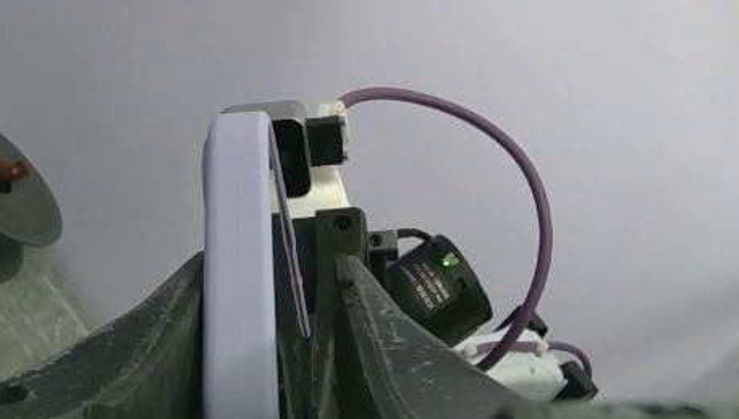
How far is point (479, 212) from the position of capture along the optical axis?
876mm

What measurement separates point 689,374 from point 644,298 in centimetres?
10.4

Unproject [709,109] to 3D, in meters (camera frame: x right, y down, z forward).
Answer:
(0.411, -0.123, 0.883)

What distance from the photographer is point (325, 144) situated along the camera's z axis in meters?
0.33

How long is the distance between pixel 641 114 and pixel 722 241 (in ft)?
0.59

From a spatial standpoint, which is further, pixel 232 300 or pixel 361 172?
pixel 361 172

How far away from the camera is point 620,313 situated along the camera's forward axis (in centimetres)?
87.9

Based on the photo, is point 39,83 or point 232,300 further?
point 39,83

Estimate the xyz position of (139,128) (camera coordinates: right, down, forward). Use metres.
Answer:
(-0.305, -0.107, 0.900)

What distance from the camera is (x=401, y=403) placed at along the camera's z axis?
2.90 inches

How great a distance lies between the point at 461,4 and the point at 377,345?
0.84 metres

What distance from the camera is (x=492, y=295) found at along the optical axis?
0.87m

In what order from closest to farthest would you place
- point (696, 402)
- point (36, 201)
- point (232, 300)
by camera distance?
point (232, 300)
point (36, 201)
point (696, 402)

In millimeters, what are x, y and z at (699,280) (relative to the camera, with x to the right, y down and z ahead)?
(395, 85, 880)

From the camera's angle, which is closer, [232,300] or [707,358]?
[232,300]

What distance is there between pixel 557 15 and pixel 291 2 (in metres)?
0.33

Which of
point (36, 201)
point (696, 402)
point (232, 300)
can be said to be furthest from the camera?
point (696, 402)

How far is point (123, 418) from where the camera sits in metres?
0.07

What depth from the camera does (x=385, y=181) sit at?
88.0 centimetres

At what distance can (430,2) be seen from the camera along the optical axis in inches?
34.86

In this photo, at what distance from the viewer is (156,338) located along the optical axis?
9.4cm

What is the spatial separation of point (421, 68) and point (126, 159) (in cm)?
40.2

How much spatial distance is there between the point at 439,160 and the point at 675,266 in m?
0.31
